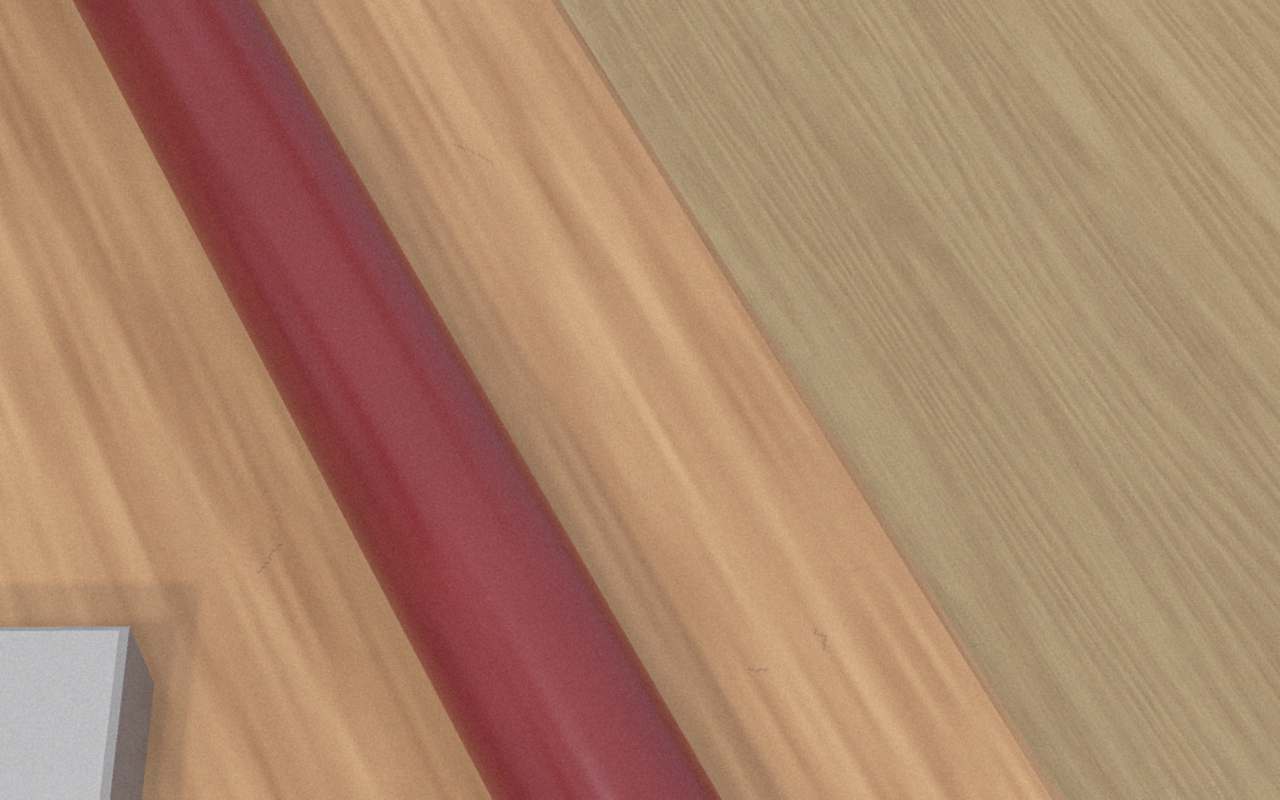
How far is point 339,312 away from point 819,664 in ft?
0.262

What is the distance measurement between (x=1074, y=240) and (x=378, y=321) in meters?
1.090

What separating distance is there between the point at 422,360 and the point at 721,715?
0.062 metres

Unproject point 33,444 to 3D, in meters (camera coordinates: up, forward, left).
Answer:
(-0.006, 0.300, 0.086)

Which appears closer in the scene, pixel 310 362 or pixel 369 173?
pixel 310 362

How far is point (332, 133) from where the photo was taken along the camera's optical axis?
0.305 m

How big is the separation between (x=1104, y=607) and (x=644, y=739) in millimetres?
980

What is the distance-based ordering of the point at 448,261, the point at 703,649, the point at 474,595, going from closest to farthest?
the point at 474,595
the point at 703,649
the point at 448,261

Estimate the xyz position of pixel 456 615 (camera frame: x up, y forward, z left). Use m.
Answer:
(-0.027, 0.263, 0.023)

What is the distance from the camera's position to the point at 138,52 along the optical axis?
308 millimetres

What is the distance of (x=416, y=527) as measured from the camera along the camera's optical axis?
0.880 ft

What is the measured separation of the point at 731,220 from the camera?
4.347ft

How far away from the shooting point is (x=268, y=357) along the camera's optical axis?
28.9 cm

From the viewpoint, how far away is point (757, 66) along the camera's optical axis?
138.9 cm

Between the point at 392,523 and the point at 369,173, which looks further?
the point at 369,173

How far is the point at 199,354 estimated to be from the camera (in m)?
0.308

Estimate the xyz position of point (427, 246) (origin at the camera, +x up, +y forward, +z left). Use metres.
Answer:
(0.023, 0.319, 0.032)

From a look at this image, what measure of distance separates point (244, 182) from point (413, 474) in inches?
2.08

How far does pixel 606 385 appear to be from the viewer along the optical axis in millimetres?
307

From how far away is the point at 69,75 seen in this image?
33.4cm

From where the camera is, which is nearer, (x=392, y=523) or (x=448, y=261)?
(x=392, y=523)

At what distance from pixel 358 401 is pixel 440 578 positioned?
0.028 metres

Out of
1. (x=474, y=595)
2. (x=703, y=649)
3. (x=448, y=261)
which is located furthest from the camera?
(x=448, y=261)
